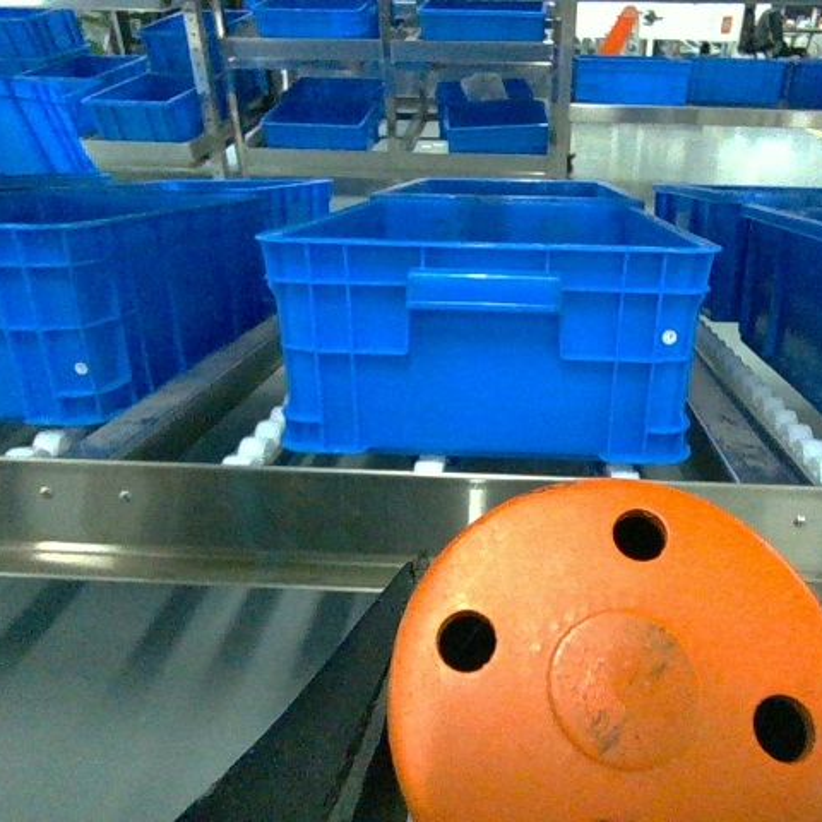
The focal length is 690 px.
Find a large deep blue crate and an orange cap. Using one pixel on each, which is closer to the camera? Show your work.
Large deep blue crate: at (490, 326), depth ≈ 47.7 cm
Orange cap: at (612, 655), depth ≈ 6.4 cm
Comparison: 6.4 < 47.7
Closer: orange cap
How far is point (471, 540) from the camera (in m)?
0.07
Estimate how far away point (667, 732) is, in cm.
6.3
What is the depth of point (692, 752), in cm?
6.2
